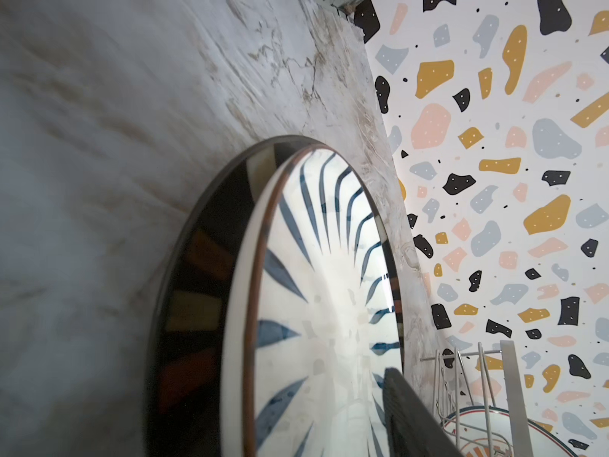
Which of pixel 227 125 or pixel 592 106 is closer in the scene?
pixel 227 125

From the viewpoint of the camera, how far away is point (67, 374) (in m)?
0.08

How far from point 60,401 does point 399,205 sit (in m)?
0.38

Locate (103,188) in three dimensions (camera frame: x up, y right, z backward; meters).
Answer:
(0.013, -0.070, -0.096)

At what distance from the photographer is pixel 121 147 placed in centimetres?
10.3

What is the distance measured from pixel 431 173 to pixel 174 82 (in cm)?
39.0

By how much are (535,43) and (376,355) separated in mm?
389

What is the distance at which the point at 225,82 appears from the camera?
0.15 meters

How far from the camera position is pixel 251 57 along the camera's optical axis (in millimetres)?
171

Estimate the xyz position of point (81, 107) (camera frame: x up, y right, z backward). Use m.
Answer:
(0.039, -0.077, -0.096)

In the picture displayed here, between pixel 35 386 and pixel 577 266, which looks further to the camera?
pixel 577 266

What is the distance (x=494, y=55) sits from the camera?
0.32 m

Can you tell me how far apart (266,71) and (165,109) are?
0.09 metres

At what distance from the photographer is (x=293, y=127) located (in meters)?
0.20

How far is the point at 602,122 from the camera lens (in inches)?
11.51

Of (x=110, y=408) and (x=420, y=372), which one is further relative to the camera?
(x=420, y=372)

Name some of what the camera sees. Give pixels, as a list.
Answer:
- wire dish rack (471,380)
- dark-rimmed plate (198,277)
- striped plate (328,296)

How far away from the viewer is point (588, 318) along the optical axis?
1.201 feet
